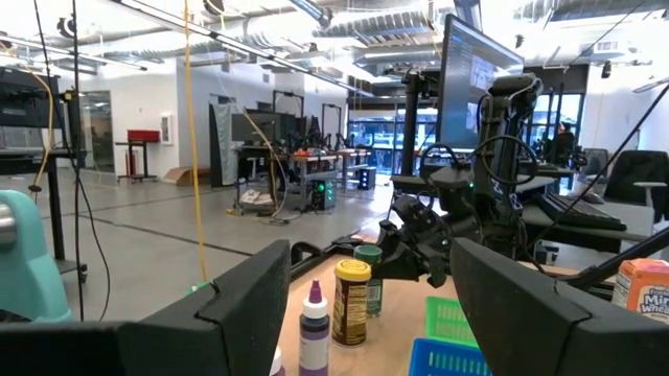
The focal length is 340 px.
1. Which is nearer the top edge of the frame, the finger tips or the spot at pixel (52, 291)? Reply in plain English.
The finger tips are nearer the top of the frame than the spot at pixel (52, 291).
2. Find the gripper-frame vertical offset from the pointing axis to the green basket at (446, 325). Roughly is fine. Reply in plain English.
In gripper coordinates, the vertical correction needed to align with the green basket at (446, 325) is 28 cm down.
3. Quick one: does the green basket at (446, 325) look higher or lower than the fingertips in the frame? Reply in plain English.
The green basket at (446, 325) is lower in the frame.
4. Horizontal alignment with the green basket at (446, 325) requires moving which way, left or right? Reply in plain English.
The side of the gripper that the green basket at (446, 325) is on is the right.
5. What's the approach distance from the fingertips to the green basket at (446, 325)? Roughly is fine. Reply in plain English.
The approach-axis offset between the TCP and the green basket at (446, 325) is 28 cm.
